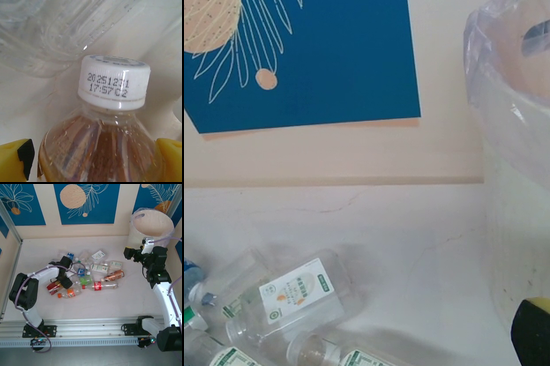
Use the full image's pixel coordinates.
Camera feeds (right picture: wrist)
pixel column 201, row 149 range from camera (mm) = 660
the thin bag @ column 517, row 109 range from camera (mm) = 184
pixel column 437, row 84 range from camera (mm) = 476
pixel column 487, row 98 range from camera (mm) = 205
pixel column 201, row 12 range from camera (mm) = 472
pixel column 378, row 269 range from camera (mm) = 484
